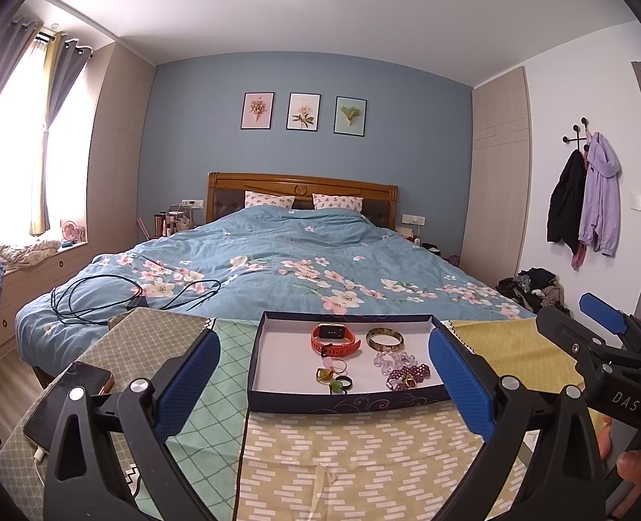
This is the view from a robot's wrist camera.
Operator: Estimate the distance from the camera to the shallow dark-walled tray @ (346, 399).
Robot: 0.24m.
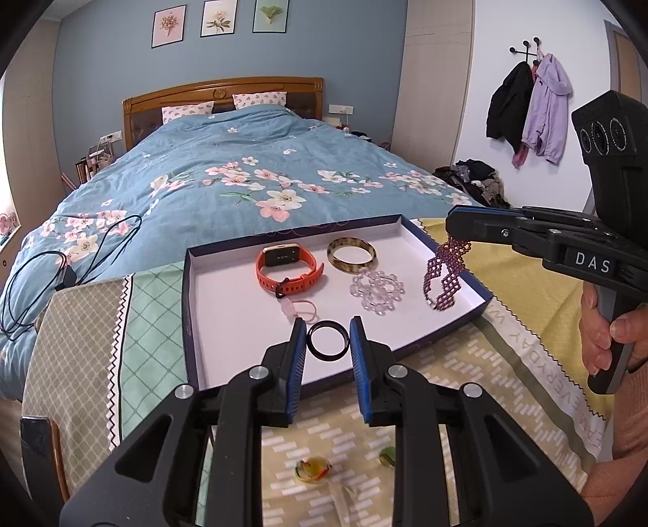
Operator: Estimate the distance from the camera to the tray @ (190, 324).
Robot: 0.18m.
